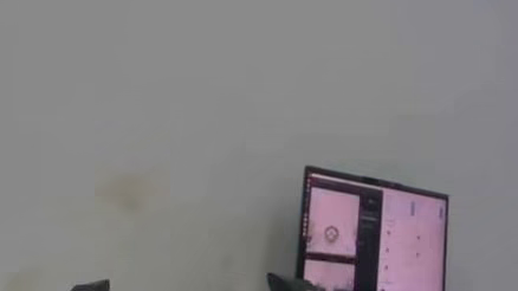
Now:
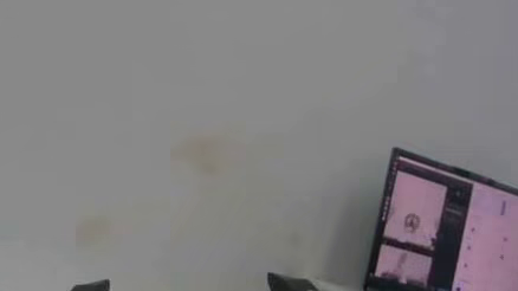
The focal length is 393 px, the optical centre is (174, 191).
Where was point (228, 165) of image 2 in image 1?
[151, 200]
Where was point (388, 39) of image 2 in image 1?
[290, 63]
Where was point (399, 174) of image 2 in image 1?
[313, 190]
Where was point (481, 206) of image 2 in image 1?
[393, 210]
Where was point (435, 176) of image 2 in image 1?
[347, 188]
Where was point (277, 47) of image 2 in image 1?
[185, 81]
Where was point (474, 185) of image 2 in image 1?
[384, 191]
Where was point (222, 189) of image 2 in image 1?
[148, 225]
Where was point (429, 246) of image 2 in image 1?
[350, 254]
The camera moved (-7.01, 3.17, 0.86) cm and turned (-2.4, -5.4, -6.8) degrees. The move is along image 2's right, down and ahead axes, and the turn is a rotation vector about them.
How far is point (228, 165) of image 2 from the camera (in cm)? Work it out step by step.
In image 1: (151, 200)
Lens distortion: small
Corrected for the turn = (151, 200) rotated by (2.4, 5.4, 6.8) degrees = (188, 183)
Disparity in x = 188 − 228 = -40 px
Pixels from centre = 188 − 174 = 14 px
Depth = (focal length × move right − pixels from centre × move ahead) ÷ disparity = (393 × (-7.01) − 14 × 0.86) ÷ (-40) = (-2754.93 − 12.04) ÷ (-40) = -2766.97 ÷ (-40) = 69.2 cm
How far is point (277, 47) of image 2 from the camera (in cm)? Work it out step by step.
In image 1: (185, 81)
Lens distortion: small
Corrected for the turn = (185, 81) rotated by (2.4, 5.4, 6.8) degrees = (237, 66)
Disparity in x = 237 − 277 = -40 px
Pixels from centre = 237 − 174 = 63 px
Depth = (focal length × move right − pixels from centre × move ahead) ÷ disparity = (393 × (-7.01) − 63 × 0.86) ÷ (-40) = (-2754.93 − 54.18) ÷ (-40) = -2809.11 ÷ (-40) = 70.2 cm
